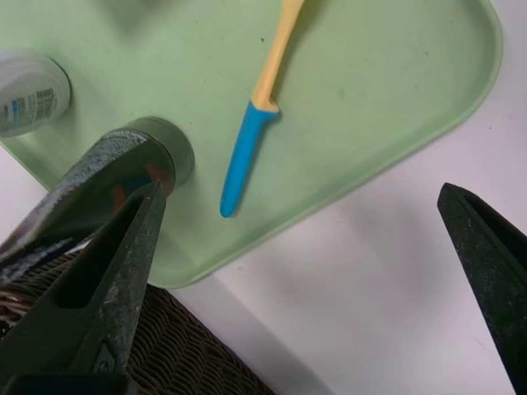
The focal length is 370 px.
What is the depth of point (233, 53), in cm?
19.0
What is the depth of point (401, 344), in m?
0.26
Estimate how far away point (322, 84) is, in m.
0.19
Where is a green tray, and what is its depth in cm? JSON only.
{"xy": [393, 61], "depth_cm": 17.4}
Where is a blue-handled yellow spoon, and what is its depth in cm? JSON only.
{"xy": [261, 110], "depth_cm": 18.7}
